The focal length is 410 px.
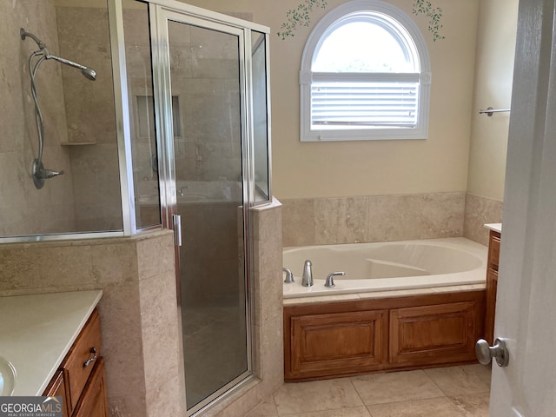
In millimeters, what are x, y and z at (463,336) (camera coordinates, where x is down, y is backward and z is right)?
(817, -2641, 1182)

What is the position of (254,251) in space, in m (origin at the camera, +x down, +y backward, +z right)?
(0.23, -2.22, -0.13)

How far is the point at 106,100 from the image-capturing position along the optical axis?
6.95 feet

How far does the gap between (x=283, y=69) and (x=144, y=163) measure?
1.83 metres

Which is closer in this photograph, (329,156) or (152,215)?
(152,215)

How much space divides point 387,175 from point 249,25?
6.17ft

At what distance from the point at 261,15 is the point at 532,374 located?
3.01 m

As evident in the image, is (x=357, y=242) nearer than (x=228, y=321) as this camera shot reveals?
No

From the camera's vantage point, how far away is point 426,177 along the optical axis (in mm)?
3568

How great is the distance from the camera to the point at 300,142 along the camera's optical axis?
3336 mm

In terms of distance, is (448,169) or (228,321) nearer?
(228,321)

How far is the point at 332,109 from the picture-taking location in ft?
11.0

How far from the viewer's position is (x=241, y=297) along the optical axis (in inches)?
89.5

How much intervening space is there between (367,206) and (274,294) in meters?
1.50

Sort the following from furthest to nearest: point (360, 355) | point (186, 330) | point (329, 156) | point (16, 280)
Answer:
point (329, 156)
point (360, 355)
point (186, 330)
point (16, 280)

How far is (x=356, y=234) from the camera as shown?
11.5ft

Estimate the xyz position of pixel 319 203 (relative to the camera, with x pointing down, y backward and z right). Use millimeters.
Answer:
(-39, -3424, 341)

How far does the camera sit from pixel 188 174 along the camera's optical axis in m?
2.08

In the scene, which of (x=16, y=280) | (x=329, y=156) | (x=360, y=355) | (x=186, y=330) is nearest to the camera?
(x=16, y=280)

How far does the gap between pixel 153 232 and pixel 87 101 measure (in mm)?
1271

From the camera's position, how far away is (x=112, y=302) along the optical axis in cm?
162

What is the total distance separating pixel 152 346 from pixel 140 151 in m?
0.81

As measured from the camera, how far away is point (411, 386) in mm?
2465
